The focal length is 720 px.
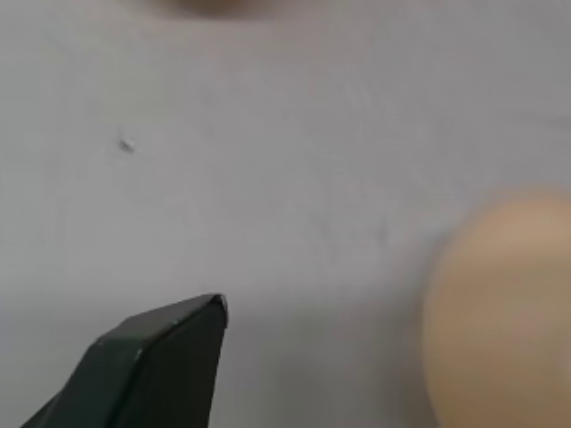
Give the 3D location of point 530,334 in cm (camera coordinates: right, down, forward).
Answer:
(3.0, 1.5, 8.5)

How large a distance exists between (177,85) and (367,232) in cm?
4.9

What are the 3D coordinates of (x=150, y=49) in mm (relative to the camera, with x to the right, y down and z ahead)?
(-26, -33, 153)

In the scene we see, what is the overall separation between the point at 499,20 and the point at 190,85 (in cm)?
6.8

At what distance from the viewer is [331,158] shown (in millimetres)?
141

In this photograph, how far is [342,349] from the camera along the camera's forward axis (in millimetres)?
122

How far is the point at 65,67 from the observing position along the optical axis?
0.497 feet

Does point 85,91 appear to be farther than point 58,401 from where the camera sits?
Yes

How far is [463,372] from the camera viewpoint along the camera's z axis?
0.291 feet

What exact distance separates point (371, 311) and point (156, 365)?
56mm

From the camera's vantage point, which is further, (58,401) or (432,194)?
(432,194)

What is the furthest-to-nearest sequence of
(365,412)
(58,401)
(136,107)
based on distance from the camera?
(136,107) → (365,412) → (58,401)

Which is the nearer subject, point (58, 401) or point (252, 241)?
point (58, 401)

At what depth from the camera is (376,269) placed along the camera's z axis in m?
0.130

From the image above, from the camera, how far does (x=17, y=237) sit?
0.445 feet

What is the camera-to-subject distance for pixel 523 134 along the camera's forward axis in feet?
0.466

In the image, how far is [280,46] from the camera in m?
0.153

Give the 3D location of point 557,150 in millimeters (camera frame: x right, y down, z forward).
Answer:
(55, -13, 140)

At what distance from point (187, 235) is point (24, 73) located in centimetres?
4.9

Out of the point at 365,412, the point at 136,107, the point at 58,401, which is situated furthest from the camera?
the point at 136,107

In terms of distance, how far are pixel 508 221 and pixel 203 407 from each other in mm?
48

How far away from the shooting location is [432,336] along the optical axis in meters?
0.094
